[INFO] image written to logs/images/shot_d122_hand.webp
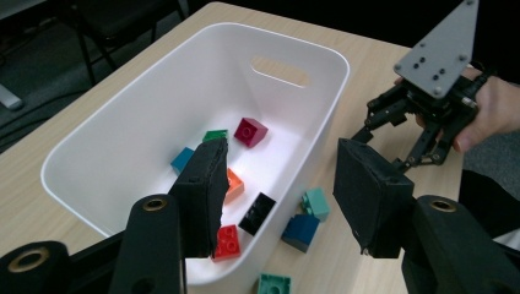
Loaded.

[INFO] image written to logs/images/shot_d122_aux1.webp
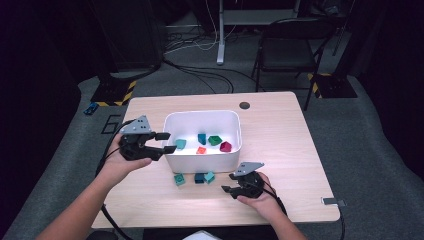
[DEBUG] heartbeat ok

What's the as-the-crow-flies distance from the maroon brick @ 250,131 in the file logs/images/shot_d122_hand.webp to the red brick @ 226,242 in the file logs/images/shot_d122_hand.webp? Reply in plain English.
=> The distance from the maroon brick @ 250,131 in the file logs/images/shot_d122_hand.webp to the red brick @ 226,242 in the file logs/images/shot_d122_hand.webp is 15.2 cm.
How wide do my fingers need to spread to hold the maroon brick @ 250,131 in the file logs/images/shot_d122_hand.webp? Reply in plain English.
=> Edge to edge, the maroon brick @ 250,131 in the file logs/images/shot_d122_hand.webp spans 3.9 cm.
